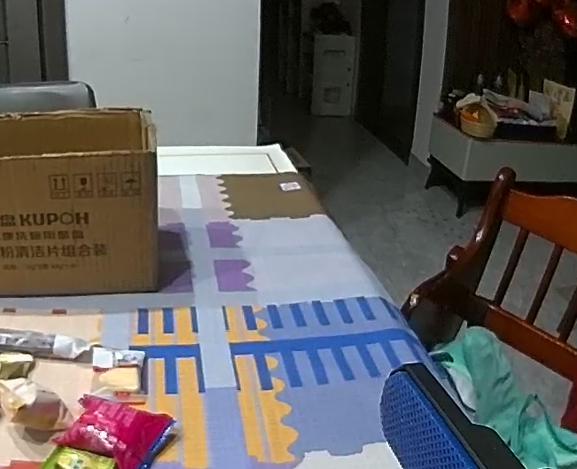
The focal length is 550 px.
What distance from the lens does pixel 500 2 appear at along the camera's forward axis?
2.437m

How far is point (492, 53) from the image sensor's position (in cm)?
255.5

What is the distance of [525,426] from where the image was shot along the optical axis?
59.8 cm

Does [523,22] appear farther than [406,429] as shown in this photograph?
Yes

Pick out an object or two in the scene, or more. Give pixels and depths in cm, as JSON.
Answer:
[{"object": "open cardboard box", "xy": [38, 204], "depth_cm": 44.6}, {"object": "green packet", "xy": [79, 468], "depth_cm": 31.5}, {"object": "wooden chair", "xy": [565, 224], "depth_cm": 66.1}, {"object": "snacks", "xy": [34, 404], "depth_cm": 32.6}, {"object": "pink packet", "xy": [117, 432], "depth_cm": 33.1}, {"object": "long silver-ended wrapper", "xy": [34, 346], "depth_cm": 41.2}]

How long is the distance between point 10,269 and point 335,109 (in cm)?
354.6

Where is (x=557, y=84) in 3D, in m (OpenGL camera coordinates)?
(1.415, 0.715, -2.486)

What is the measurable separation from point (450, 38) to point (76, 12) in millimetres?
1818

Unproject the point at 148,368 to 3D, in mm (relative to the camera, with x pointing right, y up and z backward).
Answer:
(-111, -111, -430)

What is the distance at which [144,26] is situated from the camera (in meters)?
1.493

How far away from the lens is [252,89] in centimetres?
166.4

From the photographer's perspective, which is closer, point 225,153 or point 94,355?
point 94,355

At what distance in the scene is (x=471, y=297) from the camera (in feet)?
2.459

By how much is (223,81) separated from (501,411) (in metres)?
1.314

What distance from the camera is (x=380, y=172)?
296.6 centimetres

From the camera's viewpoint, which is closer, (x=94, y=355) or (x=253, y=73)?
(x=94, y=355)

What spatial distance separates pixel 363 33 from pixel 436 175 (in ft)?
4.223

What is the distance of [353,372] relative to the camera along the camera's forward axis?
0.449 metres
